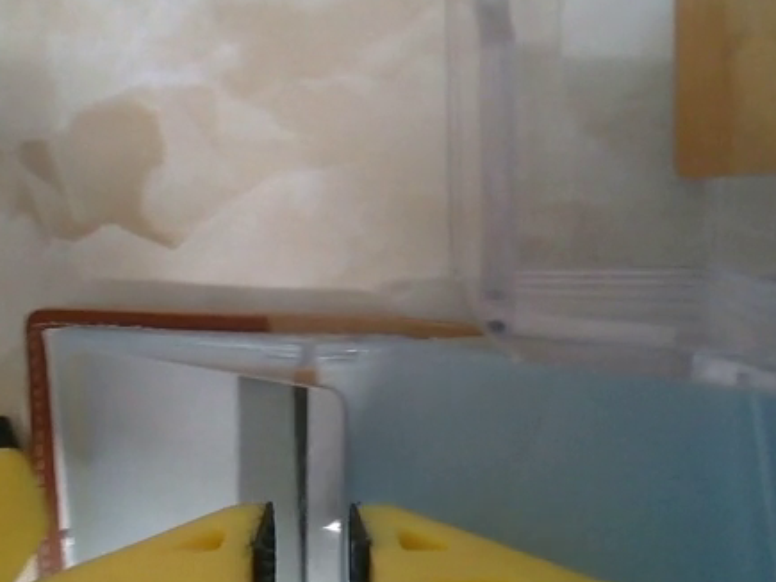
The forward offset of the thin white-grey card @ <275, 429> from the gripper's fingertips along the gripper's axis is 0.022 m.
The sideways and vertical offset from the gripper's axis to the thin white-grey card @ <275, 429> is 0.006 m to the left and 0.001 m up.
